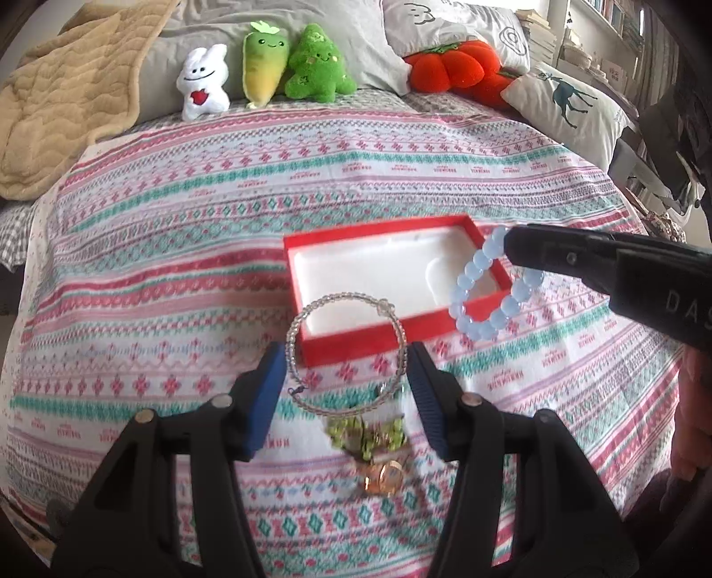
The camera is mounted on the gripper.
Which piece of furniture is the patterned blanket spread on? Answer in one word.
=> Bed
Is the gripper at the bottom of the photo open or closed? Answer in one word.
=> Open
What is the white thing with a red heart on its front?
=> It is a plush toy with long ears, like a bunny.
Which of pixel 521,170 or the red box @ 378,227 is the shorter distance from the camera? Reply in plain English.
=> Comparing pixel 521,170 and the red box @ 378,227, the smaller distance from the camera belongs to the red box @ 378,227.
